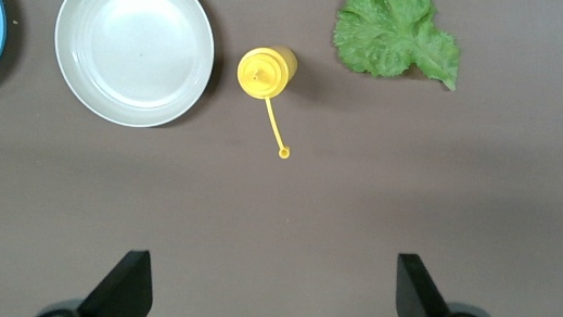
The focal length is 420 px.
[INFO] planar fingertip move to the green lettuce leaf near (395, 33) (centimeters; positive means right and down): +12.2, -11.2
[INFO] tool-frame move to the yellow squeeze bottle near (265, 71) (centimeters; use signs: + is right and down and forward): -2.3, -7.0, +22.3
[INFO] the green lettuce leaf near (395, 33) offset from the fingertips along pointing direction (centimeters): 35.3
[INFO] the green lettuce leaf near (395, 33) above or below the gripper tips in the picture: above
